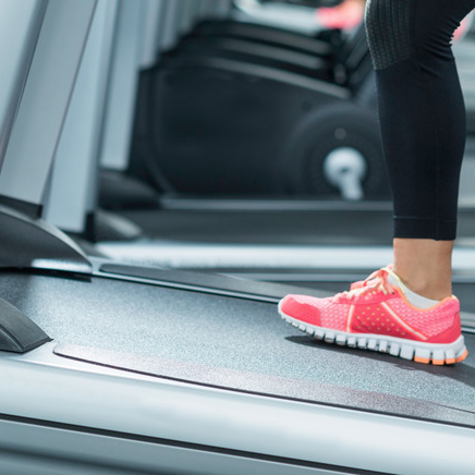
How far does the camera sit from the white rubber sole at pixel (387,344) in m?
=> 1.7
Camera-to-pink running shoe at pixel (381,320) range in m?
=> 1.7
